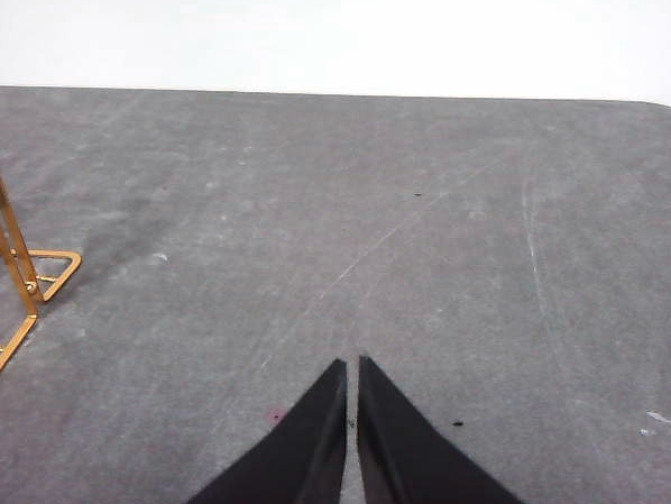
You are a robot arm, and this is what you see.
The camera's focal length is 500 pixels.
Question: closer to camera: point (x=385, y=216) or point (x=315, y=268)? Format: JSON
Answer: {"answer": "point (x=315, y=268)"}

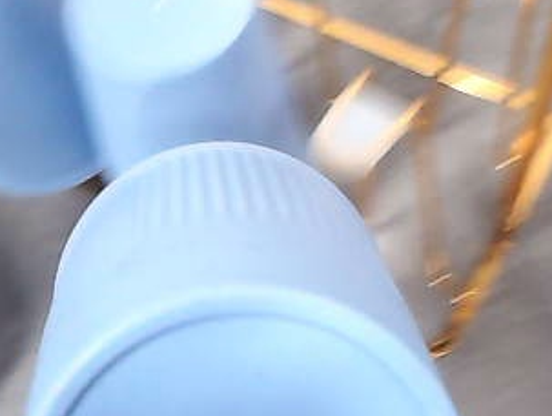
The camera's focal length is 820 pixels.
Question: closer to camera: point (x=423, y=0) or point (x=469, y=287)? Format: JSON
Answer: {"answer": "point (x=469, y=287)"}

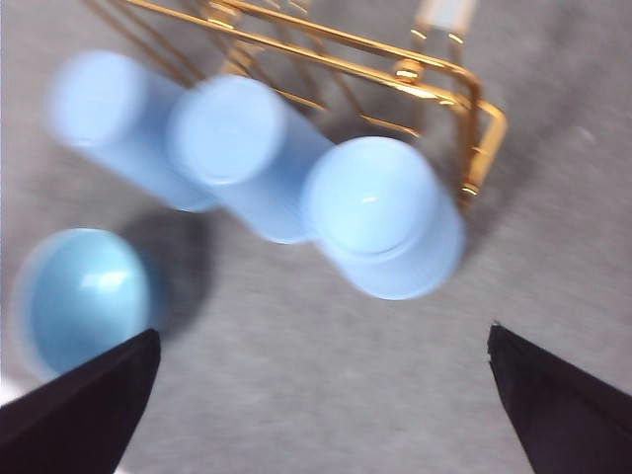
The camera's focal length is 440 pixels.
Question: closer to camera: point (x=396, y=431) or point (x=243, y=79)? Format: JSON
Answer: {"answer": "point (x=243, y=79)"}

